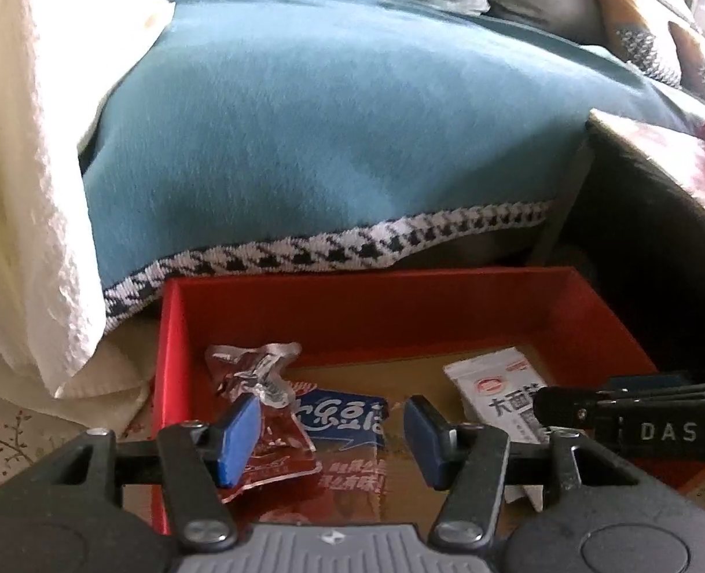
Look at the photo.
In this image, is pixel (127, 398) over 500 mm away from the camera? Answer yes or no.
No
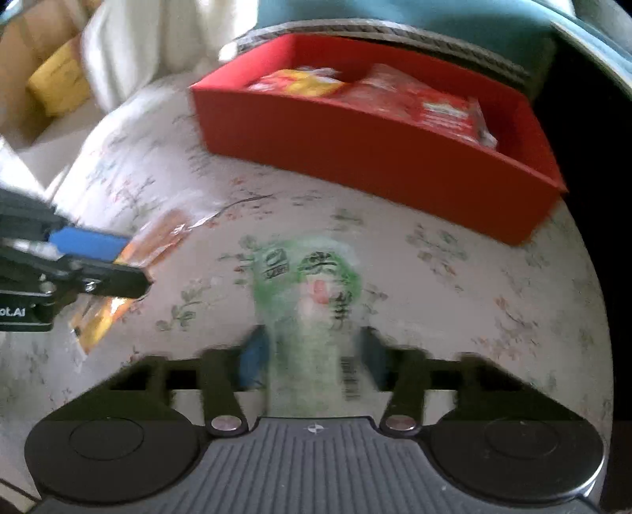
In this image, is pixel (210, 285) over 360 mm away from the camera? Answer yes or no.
No
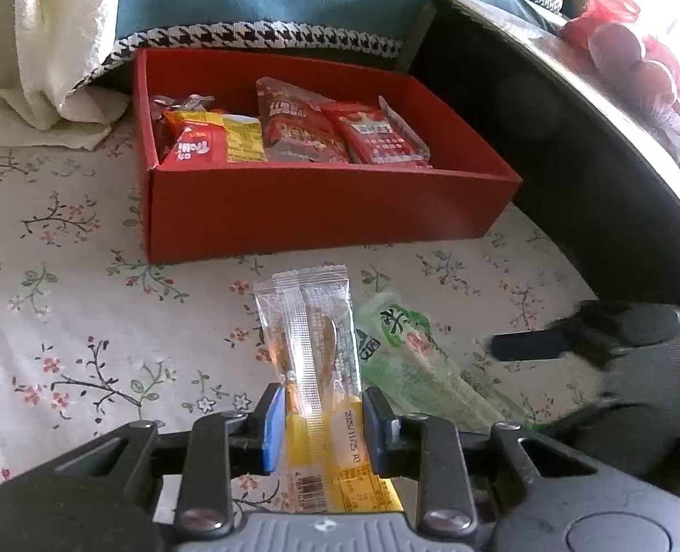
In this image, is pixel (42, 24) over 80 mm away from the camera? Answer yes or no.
Yes
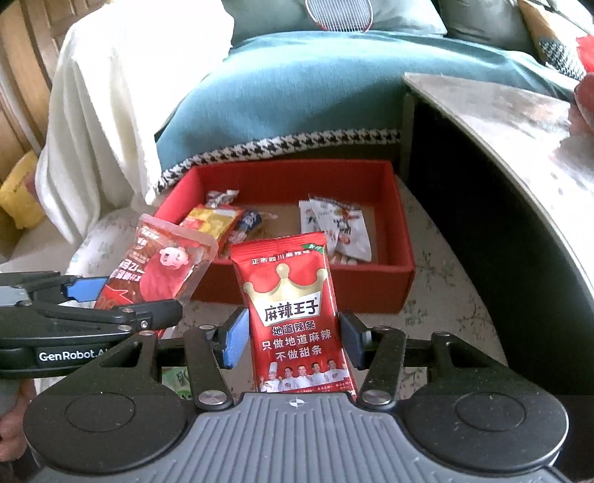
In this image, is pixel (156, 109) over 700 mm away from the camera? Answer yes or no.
No
